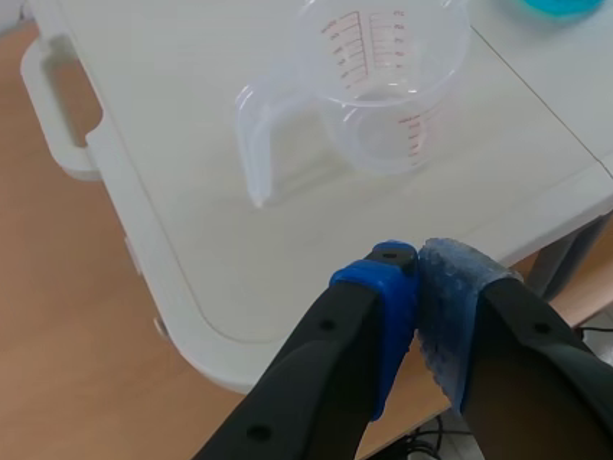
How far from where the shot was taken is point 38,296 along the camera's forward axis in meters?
0.604

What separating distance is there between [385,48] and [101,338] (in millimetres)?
401

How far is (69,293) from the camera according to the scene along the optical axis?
1.971 feet

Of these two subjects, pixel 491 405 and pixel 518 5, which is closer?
pixel 491 405

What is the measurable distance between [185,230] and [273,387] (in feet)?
0.933

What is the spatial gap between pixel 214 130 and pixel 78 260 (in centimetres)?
30.5

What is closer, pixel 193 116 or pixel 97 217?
pixel 193 116

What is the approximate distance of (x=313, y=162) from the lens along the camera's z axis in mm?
367

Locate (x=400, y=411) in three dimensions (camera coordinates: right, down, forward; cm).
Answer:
(8.5, 16.4, 50.1)

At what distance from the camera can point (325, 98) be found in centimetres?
28.3

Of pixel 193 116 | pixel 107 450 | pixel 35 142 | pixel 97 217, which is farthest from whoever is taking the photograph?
pixel 35 142

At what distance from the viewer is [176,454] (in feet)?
1.689

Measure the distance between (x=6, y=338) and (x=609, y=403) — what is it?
0.624 meters

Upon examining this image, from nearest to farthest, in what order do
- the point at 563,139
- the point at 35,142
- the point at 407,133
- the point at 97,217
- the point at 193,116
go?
the point at 407,133 → the point at 563,139 → the point at 193,116 → the point at 97,217 → the point at 35,142

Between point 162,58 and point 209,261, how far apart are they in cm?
17.1

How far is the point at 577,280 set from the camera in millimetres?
516

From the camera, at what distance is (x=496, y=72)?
37.2cm

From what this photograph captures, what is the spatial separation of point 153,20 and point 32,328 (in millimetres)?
333

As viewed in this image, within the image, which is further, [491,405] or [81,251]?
[81,251]

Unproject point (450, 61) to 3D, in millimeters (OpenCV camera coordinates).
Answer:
(76, -89, 296)

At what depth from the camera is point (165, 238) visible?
352 millimetres

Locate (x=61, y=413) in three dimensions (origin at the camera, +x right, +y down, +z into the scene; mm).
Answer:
(-227, 171, 546)

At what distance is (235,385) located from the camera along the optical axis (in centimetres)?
31.0
